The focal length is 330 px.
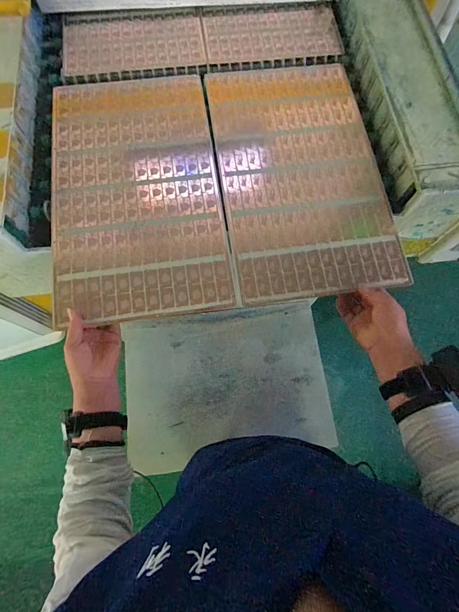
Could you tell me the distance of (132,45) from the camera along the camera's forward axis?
0.71 m

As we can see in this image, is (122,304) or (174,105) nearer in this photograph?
(122,304)

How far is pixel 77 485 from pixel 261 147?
2.105ft

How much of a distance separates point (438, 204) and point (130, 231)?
551 mm

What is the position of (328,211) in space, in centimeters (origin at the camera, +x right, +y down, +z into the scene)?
(18.3, -17.5, 60.6)

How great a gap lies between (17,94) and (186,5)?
16.85 inches

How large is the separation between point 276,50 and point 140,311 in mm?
652

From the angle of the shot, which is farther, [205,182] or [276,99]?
[276,99]

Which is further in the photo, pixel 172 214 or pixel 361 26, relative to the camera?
pixel 361 26

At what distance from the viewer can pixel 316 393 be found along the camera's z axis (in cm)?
97.7

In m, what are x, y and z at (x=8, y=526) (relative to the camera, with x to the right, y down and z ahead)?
(-0.918, 0.916, 1.365)

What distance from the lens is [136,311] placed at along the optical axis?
543 mm

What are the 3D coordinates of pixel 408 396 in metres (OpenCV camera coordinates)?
(0.242, 0.122, 0.442)

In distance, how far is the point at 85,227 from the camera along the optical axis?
1.898ft

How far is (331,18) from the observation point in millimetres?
781

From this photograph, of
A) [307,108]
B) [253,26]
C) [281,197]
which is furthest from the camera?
[253,26]

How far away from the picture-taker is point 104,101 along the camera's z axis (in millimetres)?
663

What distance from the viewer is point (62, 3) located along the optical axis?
2.307 feet

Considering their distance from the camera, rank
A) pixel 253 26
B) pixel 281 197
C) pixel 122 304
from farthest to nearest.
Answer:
pixel 253 26 > pixel 281 197 > pixel 122 304

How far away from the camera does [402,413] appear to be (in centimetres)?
44.8

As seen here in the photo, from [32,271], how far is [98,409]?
1.136 ft

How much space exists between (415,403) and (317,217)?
0.34 metres

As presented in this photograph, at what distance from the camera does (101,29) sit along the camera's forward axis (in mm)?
719
